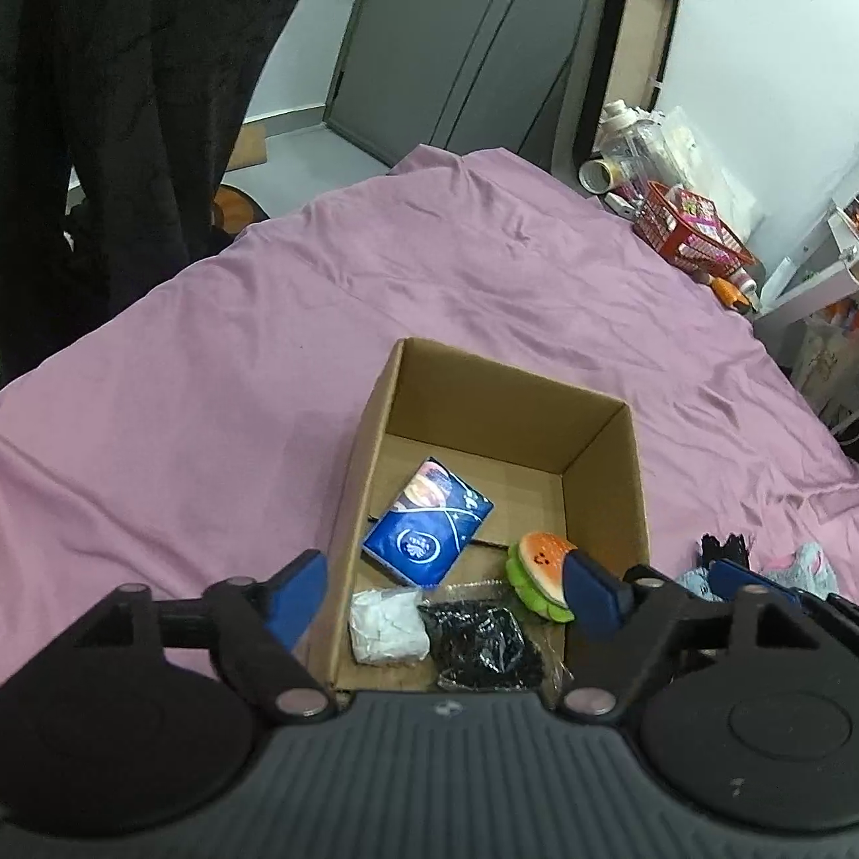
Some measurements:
Q: Tell me the distance from the viewpoint to the black bag. (Unit: meters)
A: 0.254 m
Q: Which of the white wad or the blue packet is the shorter distance from the camera?
A: the white wad
Q: How wide does the hand have to open to take the blue packet (meters)?
A: 0.052 m
Q: What's the spatial distance between the black bag at (485, 638) and the white wad at (386, 628) (meters)?
A: 0.054 m
Q: Guess how far the burger plush is from the lens. (Unit: meters)
A: 0.277 m
Q: What depth would a depth sensor at the camera report for the open cardboard box (meters)?
A: 0.306 m
Q: Determine the length of the blue packet. (Unit: meters)
A: 0.073 m
